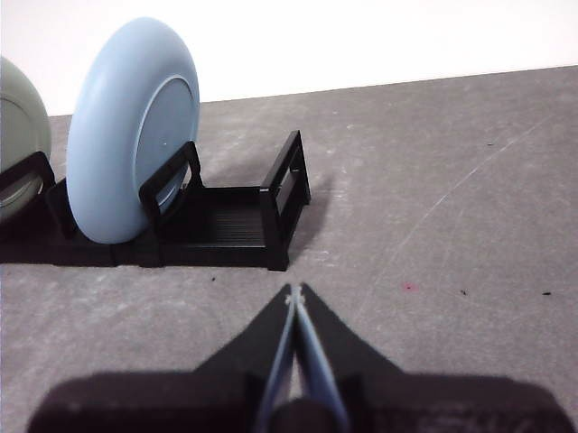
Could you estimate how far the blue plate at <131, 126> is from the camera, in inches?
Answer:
Approximately 11.6 inches.
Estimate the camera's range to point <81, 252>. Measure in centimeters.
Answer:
Approximately 38.6 centimeters.
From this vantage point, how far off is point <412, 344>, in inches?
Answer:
Approximately 10.2 inches.
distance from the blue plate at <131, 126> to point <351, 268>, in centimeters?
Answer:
Approximately 20.0 centimeters.
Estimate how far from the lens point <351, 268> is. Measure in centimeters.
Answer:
Approximately 33.1 centimeters.
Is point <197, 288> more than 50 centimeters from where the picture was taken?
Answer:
No.
